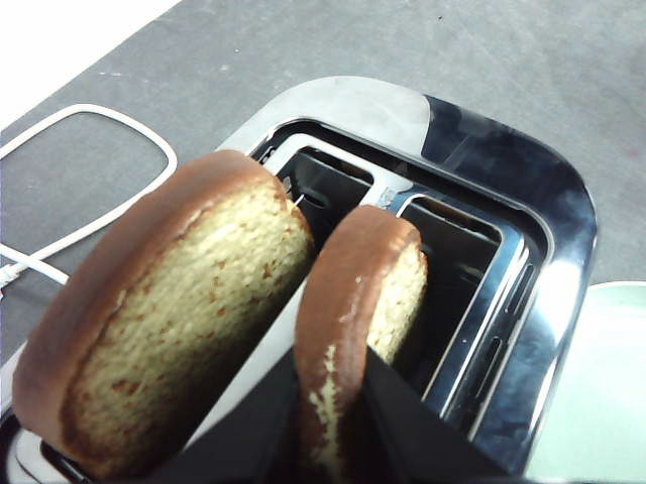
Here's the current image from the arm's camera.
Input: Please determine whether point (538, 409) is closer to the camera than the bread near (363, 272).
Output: no
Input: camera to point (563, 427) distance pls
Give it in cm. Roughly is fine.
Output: 30 cm
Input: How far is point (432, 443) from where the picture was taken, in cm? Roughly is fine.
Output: 7 cm
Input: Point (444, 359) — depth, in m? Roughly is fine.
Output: 0.15 m
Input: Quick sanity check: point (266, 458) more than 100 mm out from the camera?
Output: no
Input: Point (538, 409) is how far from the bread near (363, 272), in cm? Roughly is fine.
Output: 8 cm
